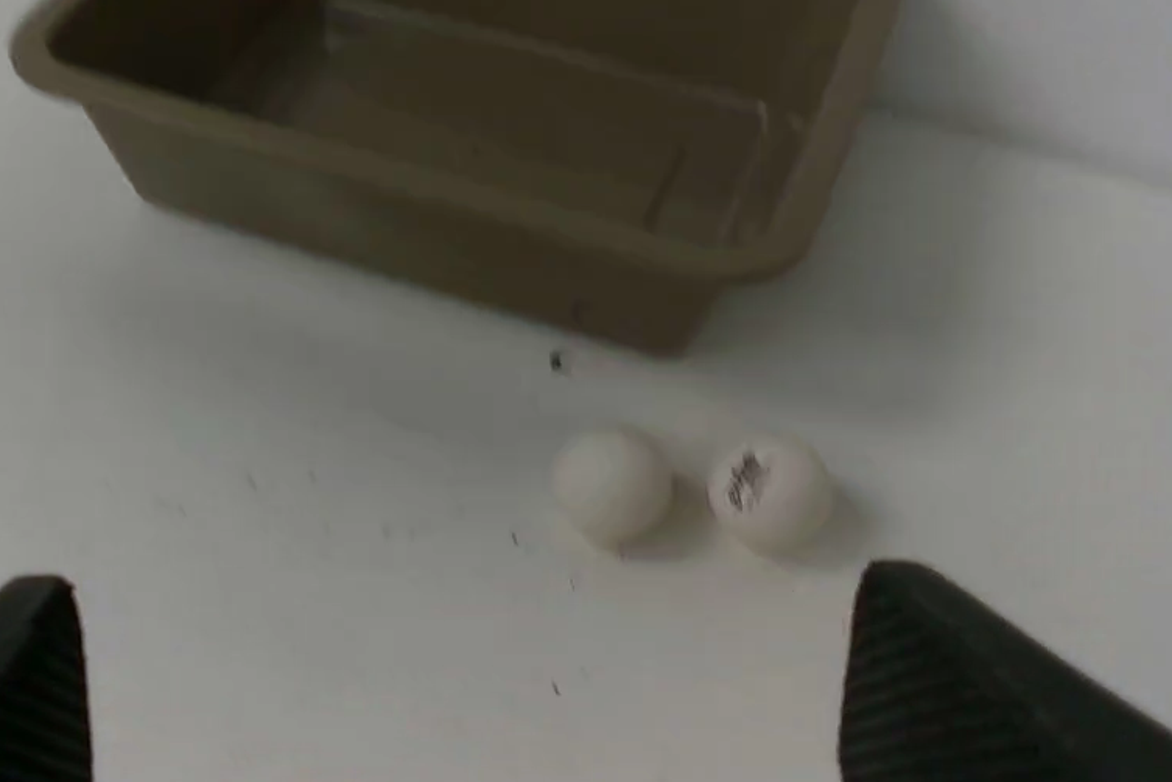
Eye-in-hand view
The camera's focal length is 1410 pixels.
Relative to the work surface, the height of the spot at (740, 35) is 0.05 m.
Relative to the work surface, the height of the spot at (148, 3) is 0.06 m.
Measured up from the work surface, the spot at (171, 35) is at 0.03 m.
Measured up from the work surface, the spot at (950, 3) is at 0.06 m.
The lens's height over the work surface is 0.42 m.
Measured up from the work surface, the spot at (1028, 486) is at 0.00 m.
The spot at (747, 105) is 0.02 m above the work surface.
